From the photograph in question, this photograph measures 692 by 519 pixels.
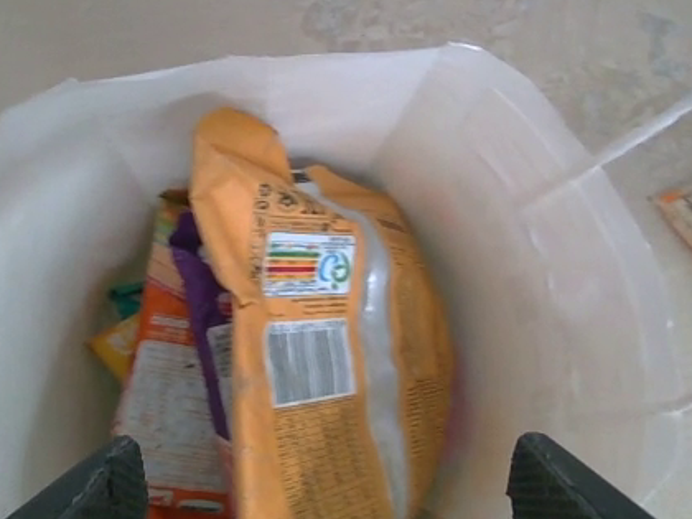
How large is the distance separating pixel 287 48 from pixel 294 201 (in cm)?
28.0

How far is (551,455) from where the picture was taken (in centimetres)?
8.3

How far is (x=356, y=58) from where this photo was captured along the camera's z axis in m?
0.19

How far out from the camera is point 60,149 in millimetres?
200

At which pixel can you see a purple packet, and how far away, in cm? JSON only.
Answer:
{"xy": [193, 285], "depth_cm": 26.3}

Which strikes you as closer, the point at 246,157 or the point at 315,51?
the point at 246,157

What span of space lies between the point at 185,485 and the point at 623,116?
1.361ft

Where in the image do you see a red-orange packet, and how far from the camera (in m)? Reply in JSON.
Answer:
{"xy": [163, 414], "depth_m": 0.284}

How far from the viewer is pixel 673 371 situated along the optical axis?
187 mm

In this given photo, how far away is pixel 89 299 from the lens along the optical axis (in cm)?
31.3

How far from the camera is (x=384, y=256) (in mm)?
262

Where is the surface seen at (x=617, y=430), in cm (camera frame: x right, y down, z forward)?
(8.4, 5.3, 20.3)

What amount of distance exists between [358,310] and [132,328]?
125 mm

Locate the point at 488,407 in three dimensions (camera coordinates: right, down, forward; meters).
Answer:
(0.064, 0.067, 0.295)

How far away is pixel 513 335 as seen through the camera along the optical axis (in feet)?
0.88

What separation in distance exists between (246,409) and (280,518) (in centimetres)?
3.5

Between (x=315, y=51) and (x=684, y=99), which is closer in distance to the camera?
(x=315, y=51)

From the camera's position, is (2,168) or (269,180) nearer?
(2,168)

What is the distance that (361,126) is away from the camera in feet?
0.84
